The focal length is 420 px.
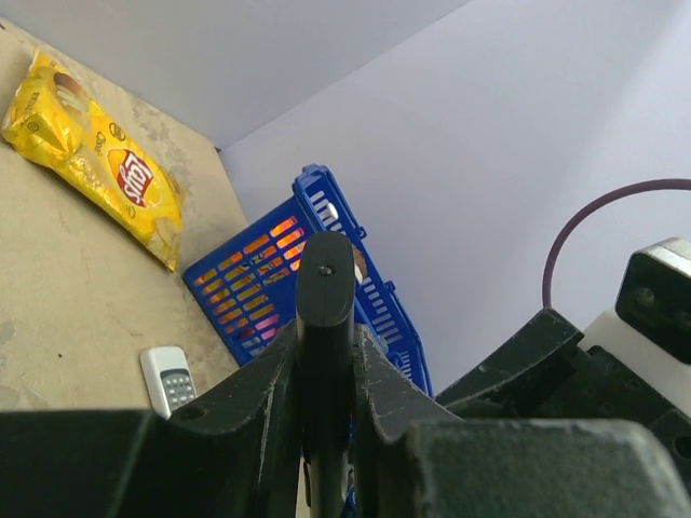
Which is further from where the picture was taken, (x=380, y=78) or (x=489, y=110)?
(x=380, y=78)

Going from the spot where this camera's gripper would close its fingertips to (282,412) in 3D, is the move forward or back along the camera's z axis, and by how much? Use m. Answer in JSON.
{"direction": "back", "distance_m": 0.055}

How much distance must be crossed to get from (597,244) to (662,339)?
2.141 feet

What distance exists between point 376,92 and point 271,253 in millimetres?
511

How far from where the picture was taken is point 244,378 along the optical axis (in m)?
0.094

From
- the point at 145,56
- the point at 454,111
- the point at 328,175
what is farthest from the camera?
the point at 454,111

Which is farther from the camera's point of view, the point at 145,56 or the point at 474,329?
the point at 474,329

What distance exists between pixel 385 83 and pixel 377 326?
497mm

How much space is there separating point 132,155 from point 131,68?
7.04 inches

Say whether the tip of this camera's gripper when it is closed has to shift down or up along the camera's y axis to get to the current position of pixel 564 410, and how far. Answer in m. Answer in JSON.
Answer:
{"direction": "down", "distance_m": 0.045}

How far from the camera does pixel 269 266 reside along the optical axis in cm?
52.8

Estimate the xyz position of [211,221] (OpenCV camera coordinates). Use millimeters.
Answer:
(-238, -69, 709)

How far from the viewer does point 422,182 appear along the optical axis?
83.9 cm

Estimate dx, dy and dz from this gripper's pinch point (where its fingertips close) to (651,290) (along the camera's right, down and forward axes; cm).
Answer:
(14.2, -1.2, 3.7)

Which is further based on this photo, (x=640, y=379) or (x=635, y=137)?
(x=635, y=137)

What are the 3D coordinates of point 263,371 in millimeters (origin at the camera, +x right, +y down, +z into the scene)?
(-21, 25, 98)

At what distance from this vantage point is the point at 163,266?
1.734 feet

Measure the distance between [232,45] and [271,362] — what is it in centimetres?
70.1

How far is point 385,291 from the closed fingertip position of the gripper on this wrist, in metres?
0.645

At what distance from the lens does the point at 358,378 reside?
101 mm

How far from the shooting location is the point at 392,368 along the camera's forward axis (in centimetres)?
10.2

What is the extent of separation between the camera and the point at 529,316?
779 mm

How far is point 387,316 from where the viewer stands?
803 millimetres

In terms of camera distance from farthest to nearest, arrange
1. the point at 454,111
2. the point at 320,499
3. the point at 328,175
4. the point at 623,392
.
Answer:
1. the point at 454,111
2. the point at 328,175
3. the point at 623,392
4. the point at 320,499

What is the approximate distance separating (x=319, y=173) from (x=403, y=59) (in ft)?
1.220

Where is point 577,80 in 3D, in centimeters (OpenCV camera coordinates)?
(42.3, -34.2, 78.3)

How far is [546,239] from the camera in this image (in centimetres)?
78.0
